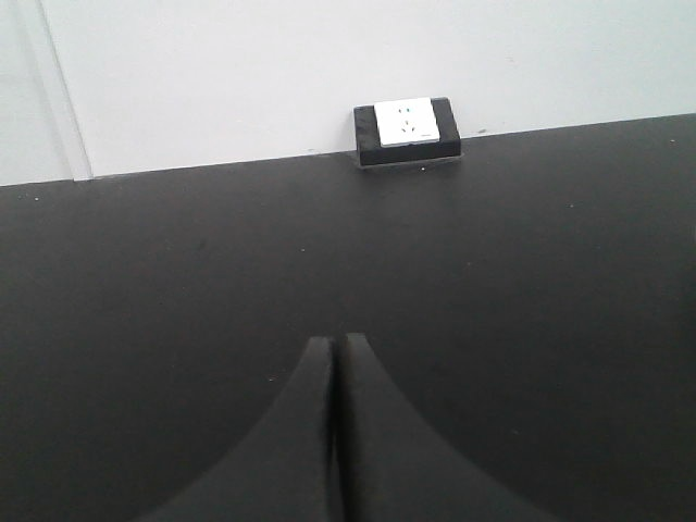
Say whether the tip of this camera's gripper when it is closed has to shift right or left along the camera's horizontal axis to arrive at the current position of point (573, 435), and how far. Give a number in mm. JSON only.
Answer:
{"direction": "right", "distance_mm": 133}

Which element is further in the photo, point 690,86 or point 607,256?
point 690,86

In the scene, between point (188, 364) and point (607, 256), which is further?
point (607, 256)

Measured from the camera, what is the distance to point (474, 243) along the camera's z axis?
0.53 m

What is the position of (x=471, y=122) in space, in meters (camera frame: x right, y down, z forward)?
(0.218, -0.183, 0.867)

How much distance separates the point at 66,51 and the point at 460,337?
700 mm

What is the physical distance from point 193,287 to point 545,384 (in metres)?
0.31

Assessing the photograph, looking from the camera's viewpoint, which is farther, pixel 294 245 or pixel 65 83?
pixel 65 83

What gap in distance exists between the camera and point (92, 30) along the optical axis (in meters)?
0.77

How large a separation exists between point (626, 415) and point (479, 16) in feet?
2.12

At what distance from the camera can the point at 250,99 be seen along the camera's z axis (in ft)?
2.72

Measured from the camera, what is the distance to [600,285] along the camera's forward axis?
0.44 meters

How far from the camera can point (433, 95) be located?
2.768 feet

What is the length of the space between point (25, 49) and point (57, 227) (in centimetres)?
29.4

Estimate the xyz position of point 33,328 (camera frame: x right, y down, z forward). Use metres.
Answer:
(-0.256, 0.079, 0.456)

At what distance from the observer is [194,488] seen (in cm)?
6.4

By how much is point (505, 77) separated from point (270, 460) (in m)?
0.86

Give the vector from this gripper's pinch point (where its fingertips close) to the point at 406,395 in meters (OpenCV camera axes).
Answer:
(0.045, 0.072, 0.223)

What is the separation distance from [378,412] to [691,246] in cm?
50.8

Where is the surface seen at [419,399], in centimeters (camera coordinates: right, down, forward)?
(5.2, 10.4, 34.0)

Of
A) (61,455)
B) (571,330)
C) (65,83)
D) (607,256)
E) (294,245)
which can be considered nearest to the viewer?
(61,455)

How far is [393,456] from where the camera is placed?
0.07 meters

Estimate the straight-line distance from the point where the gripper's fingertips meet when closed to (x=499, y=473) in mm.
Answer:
209

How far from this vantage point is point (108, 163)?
0.85 metres

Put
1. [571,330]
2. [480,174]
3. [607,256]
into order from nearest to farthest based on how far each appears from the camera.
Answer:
[571,330] < [607,256] < [480,174]

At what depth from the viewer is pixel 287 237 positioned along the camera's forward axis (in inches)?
22.84

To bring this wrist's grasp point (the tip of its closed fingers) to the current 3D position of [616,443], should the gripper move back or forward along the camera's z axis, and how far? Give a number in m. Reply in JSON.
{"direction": "forward", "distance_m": 0.176}
